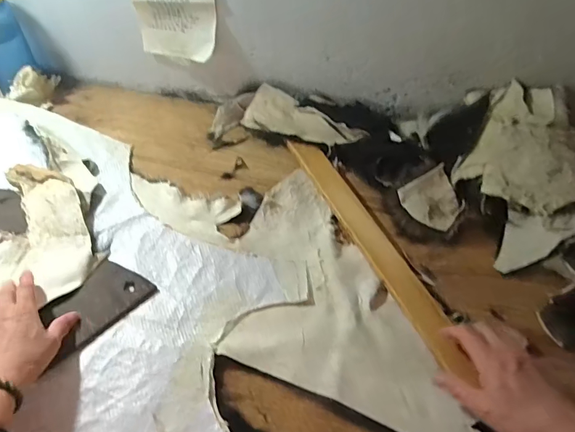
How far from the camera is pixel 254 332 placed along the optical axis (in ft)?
1.710

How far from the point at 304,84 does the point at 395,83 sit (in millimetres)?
152

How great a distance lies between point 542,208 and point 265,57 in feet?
1.554

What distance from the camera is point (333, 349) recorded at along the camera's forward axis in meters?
0.517

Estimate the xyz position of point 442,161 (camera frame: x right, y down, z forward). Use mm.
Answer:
(244, -88, 704)

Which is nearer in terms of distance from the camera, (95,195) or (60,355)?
(60,355)

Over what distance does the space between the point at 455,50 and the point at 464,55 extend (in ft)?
0.051

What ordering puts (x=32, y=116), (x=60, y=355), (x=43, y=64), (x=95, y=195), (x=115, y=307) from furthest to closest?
(x=43, y=64)
(x=32, y=116)
(x=95, y=195)
(x=115, y=307)
(x=60, y=355)

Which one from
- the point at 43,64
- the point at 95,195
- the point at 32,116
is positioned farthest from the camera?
the point at 43,64

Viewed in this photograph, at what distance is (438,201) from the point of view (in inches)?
26.44

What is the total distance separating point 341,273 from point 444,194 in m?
0.219

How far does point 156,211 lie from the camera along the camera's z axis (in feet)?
2.022

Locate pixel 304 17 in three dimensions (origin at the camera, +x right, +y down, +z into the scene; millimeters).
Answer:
(22, -302, 637)

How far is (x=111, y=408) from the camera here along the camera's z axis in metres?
0.444

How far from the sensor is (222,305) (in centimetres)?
53.6

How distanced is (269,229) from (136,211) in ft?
0.686

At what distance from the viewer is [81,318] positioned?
49.7 centimetres

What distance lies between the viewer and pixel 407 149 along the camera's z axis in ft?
2.256

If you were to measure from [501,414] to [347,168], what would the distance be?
0.410m

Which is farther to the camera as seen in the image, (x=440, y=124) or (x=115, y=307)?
(x=440, y=124)

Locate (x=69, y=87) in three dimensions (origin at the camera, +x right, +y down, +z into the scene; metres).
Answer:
(-0.441, -0.260, 0.773)

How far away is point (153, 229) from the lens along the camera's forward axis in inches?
23.50
